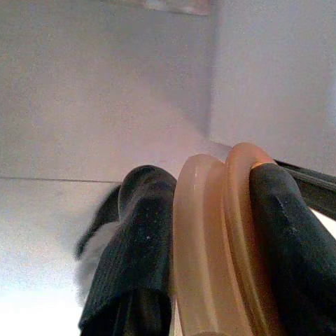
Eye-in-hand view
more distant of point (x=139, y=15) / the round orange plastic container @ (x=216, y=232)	point (x=139, y=15)
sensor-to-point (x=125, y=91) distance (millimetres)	596
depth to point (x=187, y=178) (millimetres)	88
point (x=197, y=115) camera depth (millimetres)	616
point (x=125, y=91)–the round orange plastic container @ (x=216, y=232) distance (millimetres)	563
